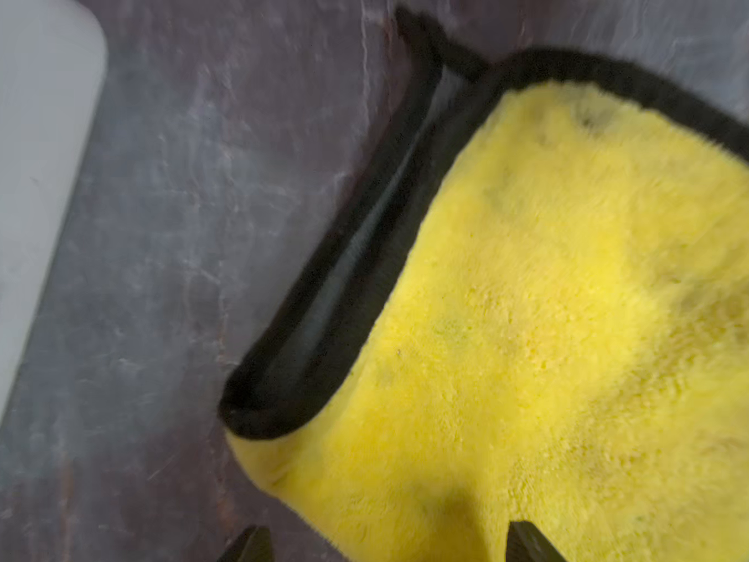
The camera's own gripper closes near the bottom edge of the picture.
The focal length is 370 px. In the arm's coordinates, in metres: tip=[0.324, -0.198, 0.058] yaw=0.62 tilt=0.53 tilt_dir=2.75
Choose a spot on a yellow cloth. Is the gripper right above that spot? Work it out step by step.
Yellow cloth: at (642, 356)
Spot straight below the gripper: (420, 483)
Error right in the picture ~ 0.067 m
Error up in the picture ~ 0.042 m
Picture right, in the arm's axes = (cos(yaw), sin(yaw)) = (cos(0.62), sin(0.62)) = (0.814, 0.581)
Picture up, in the arm's axes = (-sin(yaw), cos(yaw)) = (-0.581, 0.814)
Move = error right * picture right + error up * picture up = 0.067 * (0.814, 0.581) + 0.042 * (-0.581, 0.814) = (0.030, 0.073) m
New position = tip + move = (0.324, -0.198) + (0.030, 0.073) = (0.354, -0.125) m
Length of the move = sqrt(0.030**2 + 0.073**2) = 0.079 m
Lined up (within 0.02 m)? 0.079 >= 0.02, so no
